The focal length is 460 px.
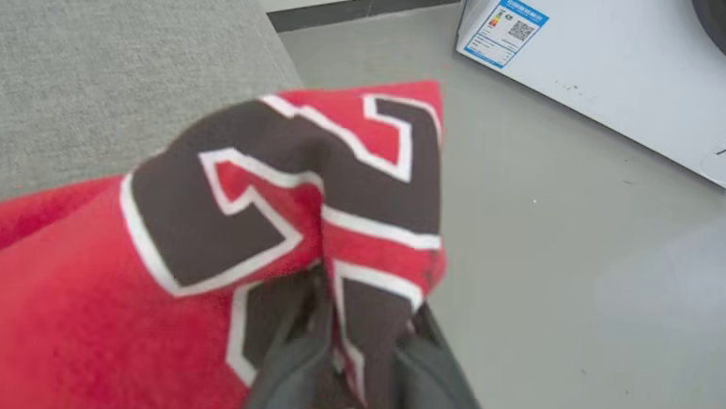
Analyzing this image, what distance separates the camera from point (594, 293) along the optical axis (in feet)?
2.450

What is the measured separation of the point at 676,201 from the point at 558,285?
0.361 metres

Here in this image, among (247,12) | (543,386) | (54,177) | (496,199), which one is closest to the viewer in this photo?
(54,177)

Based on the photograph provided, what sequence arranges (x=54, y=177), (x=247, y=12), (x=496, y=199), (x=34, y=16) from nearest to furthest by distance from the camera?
(x=54, y=177), (x=34, y=16), (x=247, y=12), (x=496, y=199)

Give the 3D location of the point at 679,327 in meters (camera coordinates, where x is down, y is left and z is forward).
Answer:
(0.210, -0.544, 0.772)

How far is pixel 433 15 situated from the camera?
899mm

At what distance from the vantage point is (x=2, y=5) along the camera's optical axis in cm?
17.6

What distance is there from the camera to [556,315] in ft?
2.321

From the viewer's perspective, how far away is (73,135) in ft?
0.528

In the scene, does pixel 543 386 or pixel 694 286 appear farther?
pixel 694 286

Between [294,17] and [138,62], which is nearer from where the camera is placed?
[138,62]

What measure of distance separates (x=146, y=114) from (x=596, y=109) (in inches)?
33.75

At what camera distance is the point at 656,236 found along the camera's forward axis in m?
0.839

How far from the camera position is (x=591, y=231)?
0.798 metres

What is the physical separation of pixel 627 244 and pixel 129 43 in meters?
0.848

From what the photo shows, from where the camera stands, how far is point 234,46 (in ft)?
0.718

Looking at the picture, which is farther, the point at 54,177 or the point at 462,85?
the point at 462,85

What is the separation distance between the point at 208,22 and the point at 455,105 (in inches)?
25.55

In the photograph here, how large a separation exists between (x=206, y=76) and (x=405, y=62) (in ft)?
2.206

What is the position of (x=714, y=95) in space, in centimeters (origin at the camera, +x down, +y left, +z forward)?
(-17.7, -57.0, 76.2)

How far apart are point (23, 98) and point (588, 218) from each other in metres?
0.828

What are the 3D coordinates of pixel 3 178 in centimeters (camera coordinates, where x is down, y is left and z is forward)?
(-0.9, 11.6, 14.5)

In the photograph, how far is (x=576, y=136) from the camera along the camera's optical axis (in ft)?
2.889
